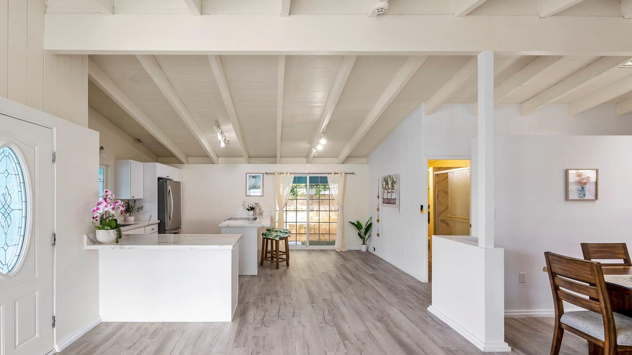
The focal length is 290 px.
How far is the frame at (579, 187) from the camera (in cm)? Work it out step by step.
Edge pixels: (565, 185), (597, 185)
Real size ≈ 38.6 cm
Size in pixels = 597 - 565 = 32 px
Depth = focal length · real size / size in pixels = 290 · 38.6 / 32 = 349.8 cm
